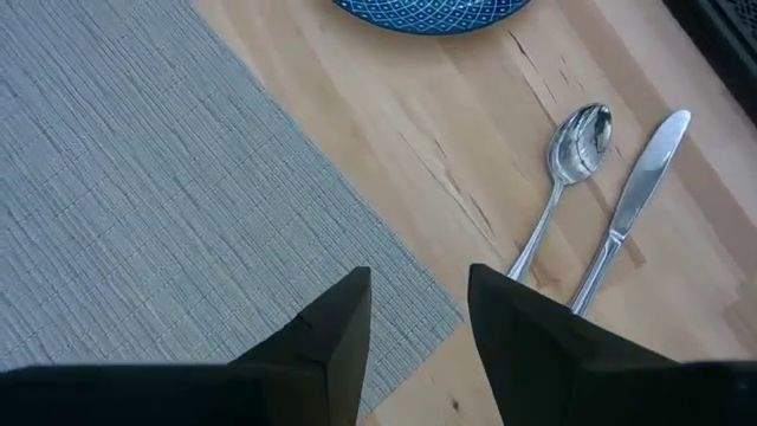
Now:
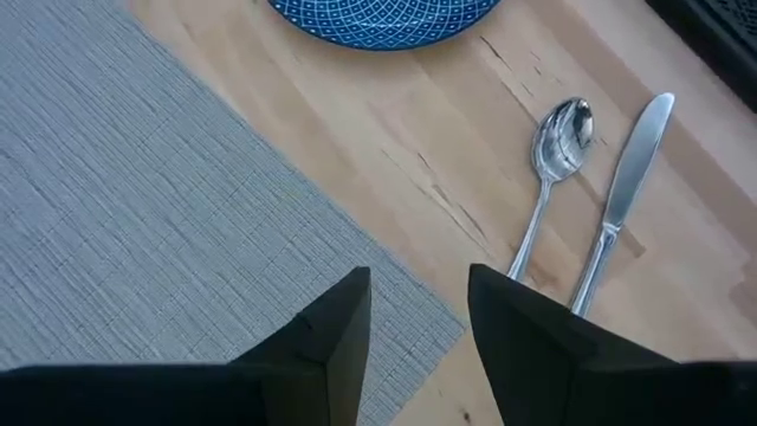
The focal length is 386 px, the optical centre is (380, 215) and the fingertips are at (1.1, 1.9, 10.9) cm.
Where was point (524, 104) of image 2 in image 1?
[545, 105]
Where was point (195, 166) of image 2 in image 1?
[209, 127]
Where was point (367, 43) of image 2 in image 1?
[397, 24]
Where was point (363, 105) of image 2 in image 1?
[386, 87]
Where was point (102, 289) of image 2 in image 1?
[102, 241]
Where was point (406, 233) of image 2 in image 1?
[414, 217]
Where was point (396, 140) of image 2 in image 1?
[415, 125]
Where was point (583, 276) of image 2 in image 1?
[584, 280]
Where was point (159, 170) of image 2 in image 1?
[171, 128]
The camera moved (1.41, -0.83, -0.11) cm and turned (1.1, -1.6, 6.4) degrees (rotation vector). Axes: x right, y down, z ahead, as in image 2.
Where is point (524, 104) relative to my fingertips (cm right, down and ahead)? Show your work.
Same point in image 1: (545, 105)
Lens distortion: small
With the camera's turn undone = (545, 105) rotated by (-1.1, 1.6, -6.4) degrees = (544, 93)
Parallax in x = 544 − 524 = 20 px
Pixels from centre = 544 − 380 = 164 px
Depth = (focal length × move right − pixels from centre × move ahead) / parallax = (386 × 1.41 − 164 × (-0.11)) / 20 = (544.26 − (-18.04)) / 20 = 562.3 / 20 = 28.1 cm
Right of the camera = (x − centre x) × depth / focal length = (524 − 380) × 28.1 / 386 = 10.5 cm
Down from the camera = (y − centre y) × depth / focal length = (104 − 215) × 28.1 / 386 = -8.1 cm
From the fingertips = (right, down, depth) − fingertips = (10.5, -8.1, 28.1) − (1.1, 1.9, 10.9) = (9.4, -10.0, 17.2) cm
Between the fingers? no
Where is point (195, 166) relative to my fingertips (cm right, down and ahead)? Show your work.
Same point in image 1: (209, 127)
Lens distortion: small
With the camera's turn undone = (209, 127) rotated by (-1.1, 1.6, -6.4) degrees = (214, 154)
Parallax in x = 214 − 195 = 19 px
Pixels from centre = 214 − 380 = -166 px
Depth = (focal length × move right − pixels from centre × move ahead) / parallax = (386 × 1.41 − (-166) × (-0.11)) / 19 = (544.26 − 18.26) / 19 = 526 / 19 = 27.7 cm
Right of the camera = (x − centre x) × depth / focal length = (195 − 380) × 27.7 / 386 = -13.3 cm
Down from the camera = (y − centre y) × depth / focal length = (166 − 215) × 27.7 / 386 = -3.5 cm
From the fingertips = (right, down, depth) − fingertips = (-13.3, -3.5, 27.7) − (1.1, 1.9, 10.9) = (-14.4, -5.4, 16.8) cm
Between the fingers? no
